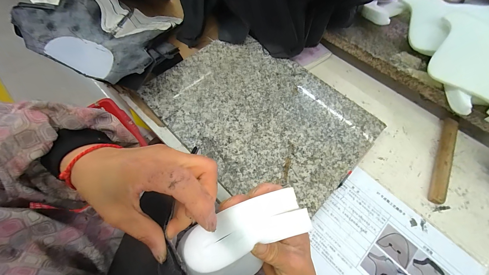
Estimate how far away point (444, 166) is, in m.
0.370
